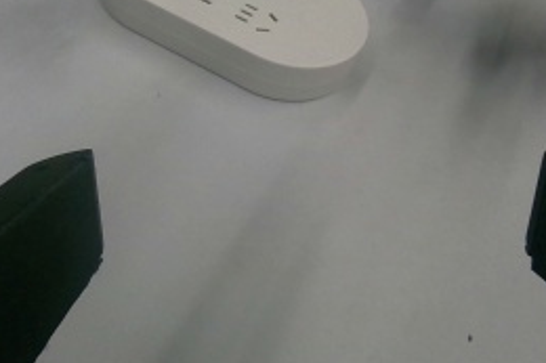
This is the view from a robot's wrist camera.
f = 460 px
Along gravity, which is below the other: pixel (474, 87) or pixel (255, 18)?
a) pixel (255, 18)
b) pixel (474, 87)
b

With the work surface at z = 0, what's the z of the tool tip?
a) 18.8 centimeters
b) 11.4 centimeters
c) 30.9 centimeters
b

